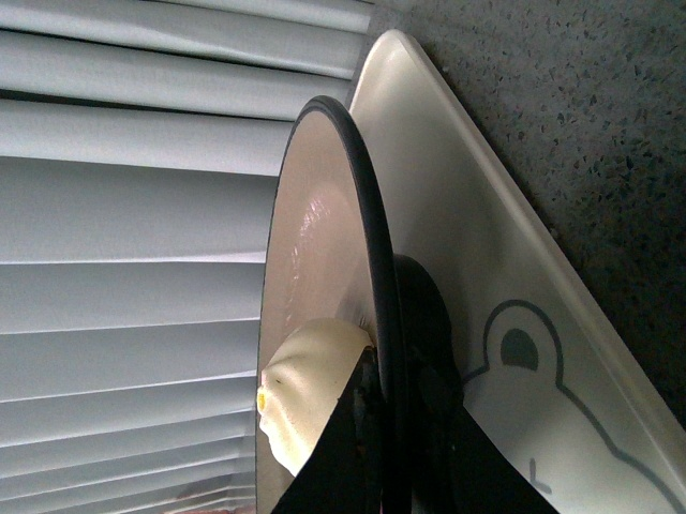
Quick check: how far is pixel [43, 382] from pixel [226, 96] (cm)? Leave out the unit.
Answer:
46.0
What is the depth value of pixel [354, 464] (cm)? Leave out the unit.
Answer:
6.3
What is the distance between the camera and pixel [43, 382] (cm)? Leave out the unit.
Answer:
51.8
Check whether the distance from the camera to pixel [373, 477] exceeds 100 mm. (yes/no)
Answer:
No.
